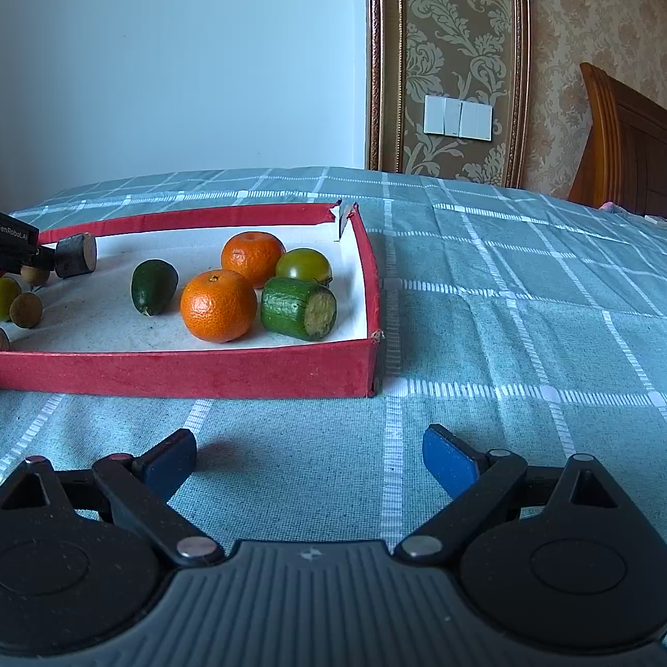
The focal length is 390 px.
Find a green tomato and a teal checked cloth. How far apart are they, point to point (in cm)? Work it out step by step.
Green tomato: pixel (304, 266), depth ≈ 22.6 cm
Teal checked cloth: pixel (494, 317), depth ≈ 22.8 cm
Difference in the image plane ≈ 12.6 cm
Depth difference = 22.8 - 22.6 = 0.2 cm
Total distance = sqrt(difference in the image plane^2 + depth difference^2) = sqrt(12.6^2 + 0.2^2) = 12.6 cm
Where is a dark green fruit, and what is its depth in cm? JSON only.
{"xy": [154, 287], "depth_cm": 22.2}
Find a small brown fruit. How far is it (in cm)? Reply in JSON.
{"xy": [26, 311], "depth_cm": 21.3}
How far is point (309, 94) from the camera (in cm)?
70.0
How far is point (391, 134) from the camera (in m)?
0.701
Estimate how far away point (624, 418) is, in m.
0.155
